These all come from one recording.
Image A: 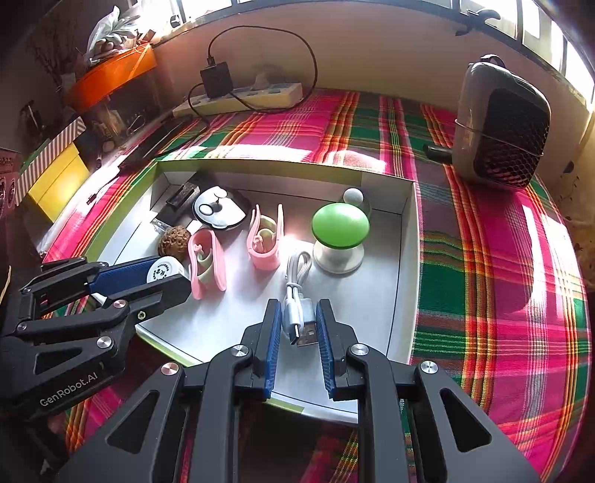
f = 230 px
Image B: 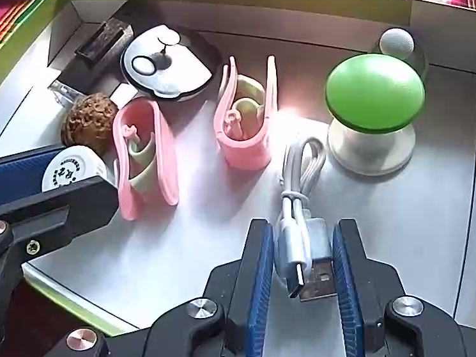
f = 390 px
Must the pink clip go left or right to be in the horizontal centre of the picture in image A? Right
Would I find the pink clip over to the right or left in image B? Left
